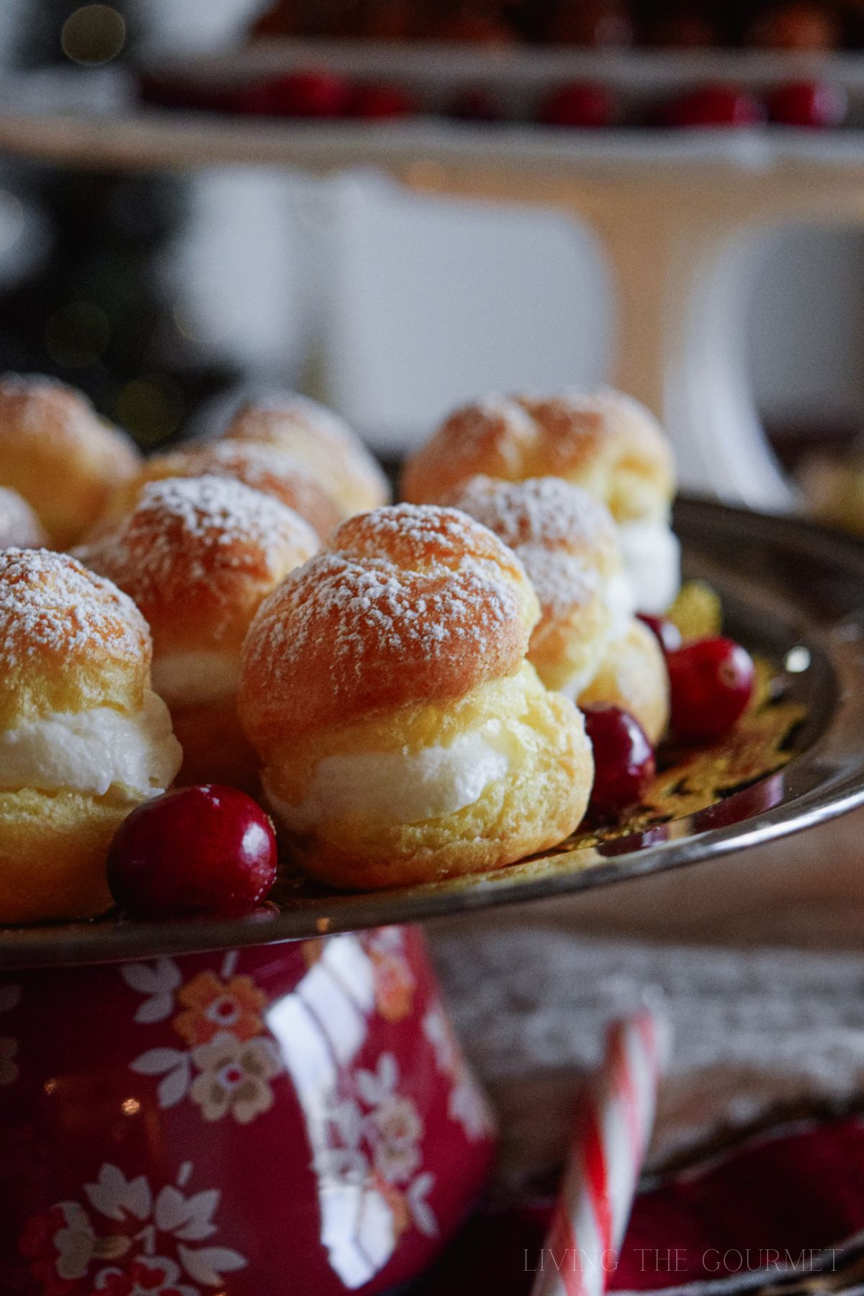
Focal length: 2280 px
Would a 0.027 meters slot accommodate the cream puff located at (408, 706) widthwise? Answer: Nope
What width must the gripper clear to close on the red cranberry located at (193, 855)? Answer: About 0.02 meters
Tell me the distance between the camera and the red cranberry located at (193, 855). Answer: About 0.27 meters
